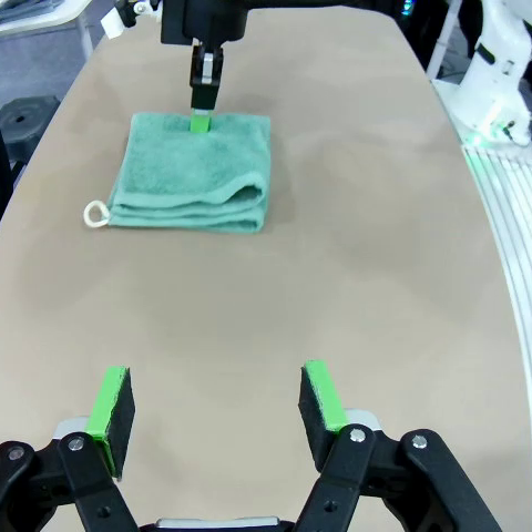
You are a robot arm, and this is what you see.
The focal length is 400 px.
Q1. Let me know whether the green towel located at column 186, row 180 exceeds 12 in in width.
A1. No.

